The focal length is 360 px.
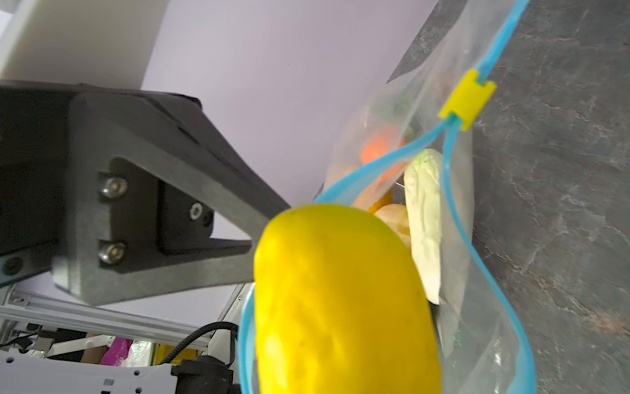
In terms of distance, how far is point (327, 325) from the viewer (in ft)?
0.214

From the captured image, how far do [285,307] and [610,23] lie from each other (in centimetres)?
34.4

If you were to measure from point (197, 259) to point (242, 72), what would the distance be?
0.485 metres

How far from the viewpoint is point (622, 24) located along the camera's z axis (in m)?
0.253

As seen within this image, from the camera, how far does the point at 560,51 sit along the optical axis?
11.52 inches

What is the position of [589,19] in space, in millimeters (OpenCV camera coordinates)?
(232, -141, 279)

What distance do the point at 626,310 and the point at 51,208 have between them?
29.2 cm

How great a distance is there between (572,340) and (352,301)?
23.3 centimetres

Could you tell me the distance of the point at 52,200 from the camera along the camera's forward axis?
130 millimetres

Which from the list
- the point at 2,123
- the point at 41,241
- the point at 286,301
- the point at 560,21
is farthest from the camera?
the point at 560,21

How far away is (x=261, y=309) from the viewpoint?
7.3cm

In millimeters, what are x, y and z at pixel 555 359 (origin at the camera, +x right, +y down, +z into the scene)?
(160, 101, 225)

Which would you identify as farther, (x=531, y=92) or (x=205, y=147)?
(x=531, y=92)

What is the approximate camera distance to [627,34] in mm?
248

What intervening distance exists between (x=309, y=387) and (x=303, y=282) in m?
0.017

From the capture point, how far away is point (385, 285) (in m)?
0.068

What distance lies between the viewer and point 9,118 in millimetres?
108

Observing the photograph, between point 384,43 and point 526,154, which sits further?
point 384,43

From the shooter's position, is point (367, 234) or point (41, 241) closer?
point (367, 234)

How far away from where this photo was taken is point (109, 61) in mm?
141

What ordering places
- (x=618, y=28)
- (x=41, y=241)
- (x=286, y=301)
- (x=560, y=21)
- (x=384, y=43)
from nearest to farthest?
(x=286, y=301), (x=41, y=241), (x=618, y=28), (x=560, y=21), (x=384, y=43)

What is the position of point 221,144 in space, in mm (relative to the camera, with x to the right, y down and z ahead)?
(-34, -18, 136)

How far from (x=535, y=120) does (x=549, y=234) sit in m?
0.099
